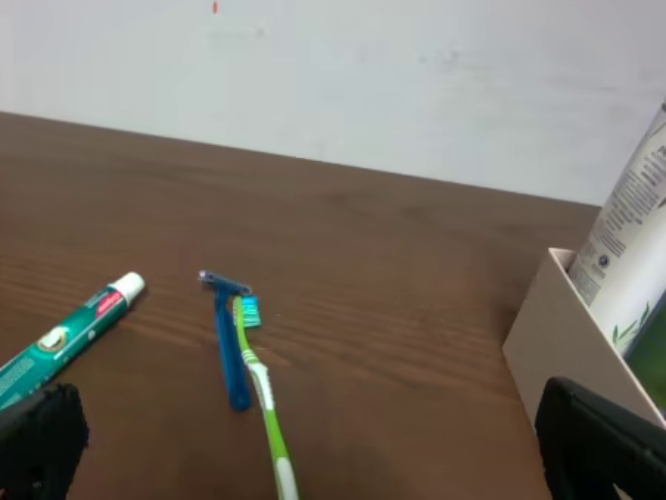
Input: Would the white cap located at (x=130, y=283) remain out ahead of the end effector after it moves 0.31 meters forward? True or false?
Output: false
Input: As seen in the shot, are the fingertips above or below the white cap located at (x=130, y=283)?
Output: The fingertips appear below the white cap located at (x=130, y=283) in the shot.
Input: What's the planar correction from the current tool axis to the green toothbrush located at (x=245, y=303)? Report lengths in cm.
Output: To line the gripper up with the green toothbrush located at (x=245, y=303) in its own frame, it should move 4.0 centimeters left and 13.1 centimeters down.
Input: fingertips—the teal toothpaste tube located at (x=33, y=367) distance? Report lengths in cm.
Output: The fingertips are 24.8 centimeters from the teal toothpaste tube located at (x=33, y=367).
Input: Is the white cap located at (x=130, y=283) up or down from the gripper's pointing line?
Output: To aim directly at the white cap located at (x=130, y=283), the end effector must shift, in its own frame, down.
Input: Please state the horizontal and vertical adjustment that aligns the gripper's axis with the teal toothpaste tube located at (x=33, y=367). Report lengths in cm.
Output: The sideways and vertical offset from the gripper's axis to the teal toothpaste tube located at (x=33, y=367) is 15.8 centimeters left and 12.2 centimeters down.
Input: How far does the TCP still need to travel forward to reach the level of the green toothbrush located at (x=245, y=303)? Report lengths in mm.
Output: 229 millimeters from the fingertips.
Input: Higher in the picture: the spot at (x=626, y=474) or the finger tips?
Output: In the picture, the finger tips appear higher than the spot at (x=626, y=474).
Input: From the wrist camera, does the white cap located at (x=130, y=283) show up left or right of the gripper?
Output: It's left for the white cap located at (x=130, y=283).
